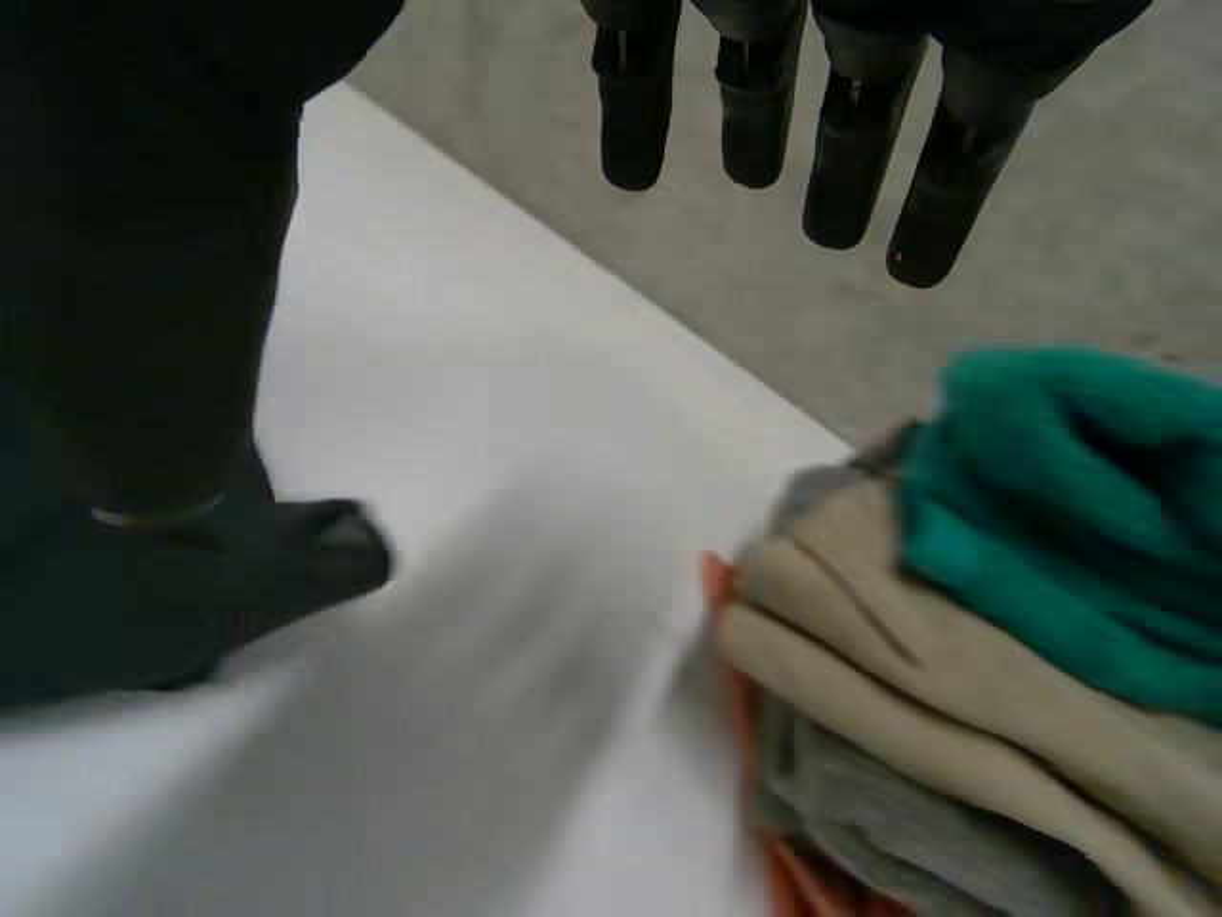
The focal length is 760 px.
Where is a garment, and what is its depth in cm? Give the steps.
Position in the image: (940, 753)
Endpoints: (952, 796), (988, 735)
Span in pixels = √((988 − 952)² + (796 − 735)²) = 71 px
Physical span ≈ 2.0 cm
Depth = focal length × physical span / span in pixels = 760 × 2.0 / 71 = 21.4 cm
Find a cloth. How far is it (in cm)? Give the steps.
Position in the image: (1062, 488)
Endpoints: (1060, 350), (1060, 667)
Span in pixels = 667 − 350 = 317 px
Physical span ≈ 9.0 cm
Depth = focal length × physical span / span in pixels = 760 × 9.0 / 317 = 21.6 cm
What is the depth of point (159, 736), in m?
0.206
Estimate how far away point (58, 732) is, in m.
0.193
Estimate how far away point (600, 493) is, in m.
0.406
